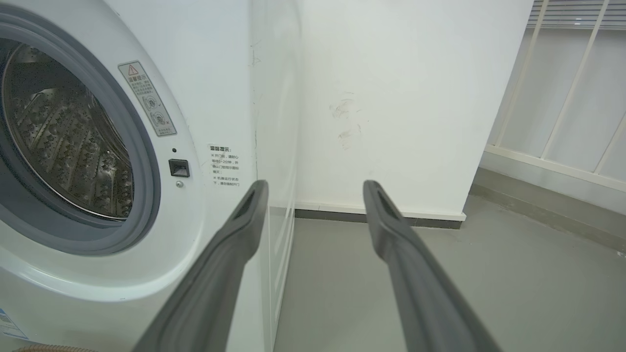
> the point at <281, 90> or the point at <381, 100> nearer to camera
The point at <281, 90>
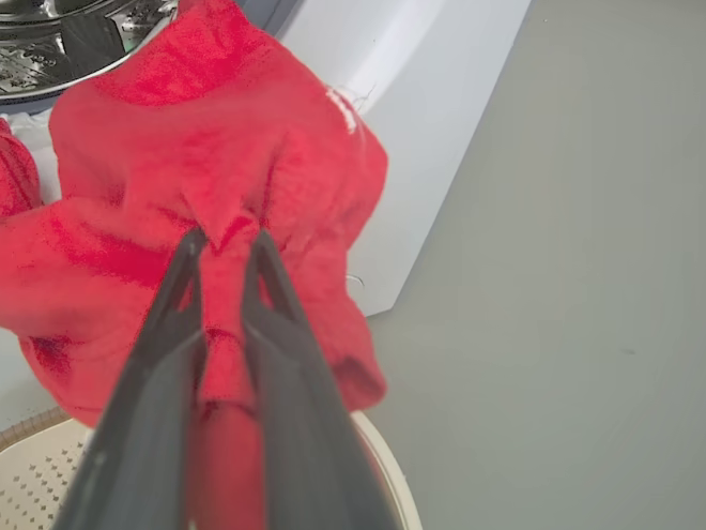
> the point at <464, 223> or the point at <594, 149> nearer to camera
The point at <464, 223>
